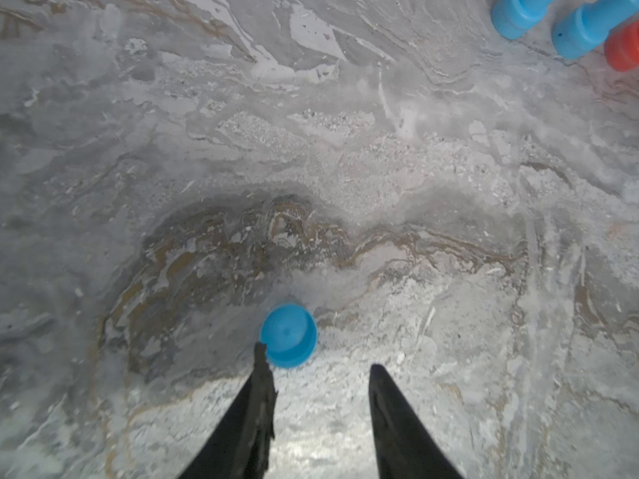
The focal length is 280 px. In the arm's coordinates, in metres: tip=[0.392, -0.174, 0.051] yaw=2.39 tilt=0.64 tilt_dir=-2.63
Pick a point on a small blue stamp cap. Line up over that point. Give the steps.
Small blue stamp cap: at (289, 335)
Going straight down, the gripper lands at: (305, 352)
Error right in the picture ≈ -0.008 m
Error up in the picture ≈ 0.007 m
Picture right, in the arm's axes = (cos(yaw), sin(yaw)) = (cos(2.39), sin(2.39)) = (-0.731, 0.683)
Picture up, in the arm's axes = (-sin(yaw), cos(yaw)) = (-0.683, -0.731)
Move = error right * picture right + error up * picture up = -0.008 * (-0.731, 0.683) + 0.007 * (-0.683, -0.731) = (0.001, -0.011) m
New position = tip + move = (0.392, -0.174) + (0.001, -0.011) = (0.393, -0.185) m
Distance to move = sqrt(0.001^2 + (-0.011)^2) = 0.011 m
Lined up already (within 0.02 m)? 0.011 < 0.02, so yes
